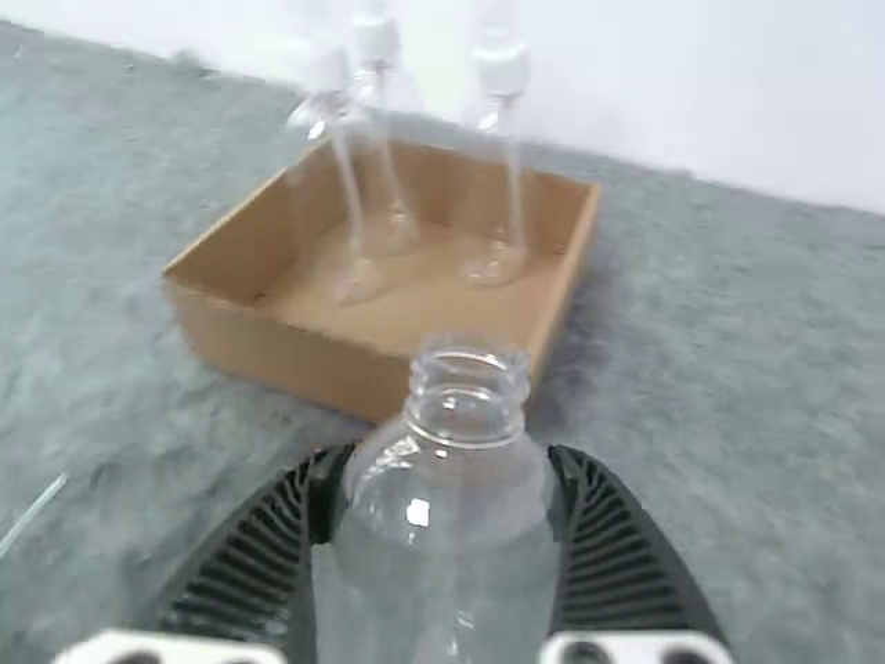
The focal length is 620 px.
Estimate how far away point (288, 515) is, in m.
0.102
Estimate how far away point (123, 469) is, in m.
0.255
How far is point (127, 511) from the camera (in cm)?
24.0
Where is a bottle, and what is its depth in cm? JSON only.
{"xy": [447, 524], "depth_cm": 10.7}
